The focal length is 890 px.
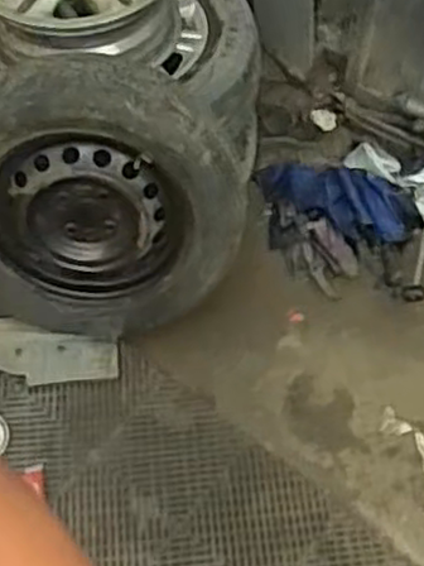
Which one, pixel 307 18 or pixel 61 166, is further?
pixel 307 18

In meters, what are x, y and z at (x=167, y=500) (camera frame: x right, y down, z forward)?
(-0.077, 0.374, 1.610)

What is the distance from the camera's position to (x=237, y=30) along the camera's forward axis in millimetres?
1726

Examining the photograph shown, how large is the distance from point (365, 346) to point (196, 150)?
0.584m

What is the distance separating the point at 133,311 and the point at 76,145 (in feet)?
1.295

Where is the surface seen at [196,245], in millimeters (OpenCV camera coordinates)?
(-28, -68, 1603)

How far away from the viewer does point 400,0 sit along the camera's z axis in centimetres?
183.2

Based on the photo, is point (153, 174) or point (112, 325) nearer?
point (153, 174)

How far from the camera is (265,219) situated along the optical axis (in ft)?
6.320

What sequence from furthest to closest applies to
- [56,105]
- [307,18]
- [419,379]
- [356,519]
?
[307,18], [419,379], [356,519], [56,105]

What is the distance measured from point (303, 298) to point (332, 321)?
0.251ft

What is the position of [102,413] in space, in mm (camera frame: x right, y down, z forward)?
(-199, 235, 1672)

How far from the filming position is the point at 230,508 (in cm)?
161.1

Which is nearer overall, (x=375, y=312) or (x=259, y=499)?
(x=259, y=499)

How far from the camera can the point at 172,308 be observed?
171.2 centimetres

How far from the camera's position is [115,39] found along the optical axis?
156.5 cm

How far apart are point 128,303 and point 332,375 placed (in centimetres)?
42.4

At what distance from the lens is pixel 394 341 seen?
179.4 centimetres

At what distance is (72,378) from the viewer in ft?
5.559

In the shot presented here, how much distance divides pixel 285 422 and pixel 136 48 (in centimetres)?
75.3

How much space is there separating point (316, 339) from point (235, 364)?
17.2cm

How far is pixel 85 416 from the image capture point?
1667mm

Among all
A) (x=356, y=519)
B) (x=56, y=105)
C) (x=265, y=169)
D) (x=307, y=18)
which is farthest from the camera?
(x=307, y=18)
